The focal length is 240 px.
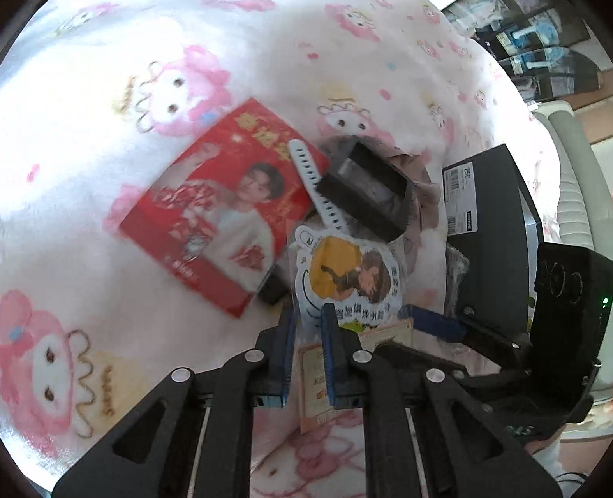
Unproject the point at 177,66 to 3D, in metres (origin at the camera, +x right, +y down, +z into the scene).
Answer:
(-0.086, -0.122, 0.107)

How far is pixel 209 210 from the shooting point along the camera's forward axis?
0.124m

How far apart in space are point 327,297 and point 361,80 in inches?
8.71

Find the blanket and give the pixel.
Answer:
(113, 92)

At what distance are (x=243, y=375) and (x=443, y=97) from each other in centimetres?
44.3

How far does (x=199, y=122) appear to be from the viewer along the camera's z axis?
123 millimetres

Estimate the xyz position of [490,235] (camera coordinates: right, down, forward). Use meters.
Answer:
(0.197, -0.015, 0.201)

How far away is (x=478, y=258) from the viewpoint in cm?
20.9

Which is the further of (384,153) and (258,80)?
(384,153)

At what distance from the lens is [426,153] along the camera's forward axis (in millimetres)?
234

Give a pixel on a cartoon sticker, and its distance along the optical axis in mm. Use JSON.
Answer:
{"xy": [347, 275], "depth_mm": 140}

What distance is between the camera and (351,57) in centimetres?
19.9

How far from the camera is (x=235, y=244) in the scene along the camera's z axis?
0.129m

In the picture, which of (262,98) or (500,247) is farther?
(500,247)

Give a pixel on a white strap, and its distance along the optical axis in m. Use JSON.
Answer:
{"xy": [316, 185], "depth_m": 0.154}

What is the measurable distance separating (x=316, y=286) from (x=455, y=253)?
19.2 centimetres

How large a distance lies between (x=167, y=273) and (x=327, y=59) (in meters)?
0.234

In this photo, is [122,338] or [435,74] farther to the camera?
[435,74]

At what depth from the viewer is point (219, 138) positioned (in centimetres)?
12.9

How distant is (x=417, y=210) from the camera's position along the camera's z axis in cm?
19.3

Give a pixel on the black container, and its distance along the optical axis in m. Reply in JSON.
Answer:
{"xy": [491, 228], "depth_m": 0.202}

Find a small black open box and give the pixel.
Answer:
(366, 189)

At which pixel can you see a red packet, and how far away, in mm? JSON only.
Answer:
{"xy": [222, 213], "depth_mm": 127}
